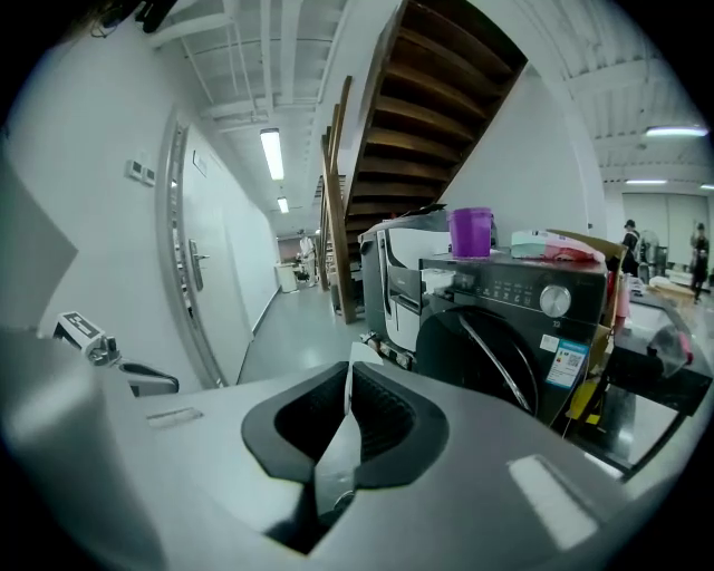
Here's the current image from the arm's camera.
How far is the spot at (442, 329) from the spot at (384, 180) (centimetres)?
Close to 169.3 centimetres.

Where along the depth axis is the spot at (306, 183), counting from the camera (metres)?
The spot at (306, 183) sits about 3.255 metres away.

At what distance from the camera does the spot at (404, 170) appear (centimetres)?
Maybe 151.0 centimetres.

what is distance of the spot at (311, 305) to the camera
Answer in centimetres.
The camera is 300.7 centimetres from the spot at (311, 305).

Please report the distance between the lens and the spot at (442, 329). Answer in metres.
I'd say 0.524 metres.

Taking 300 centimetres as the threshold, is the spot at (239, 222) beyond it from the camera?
No

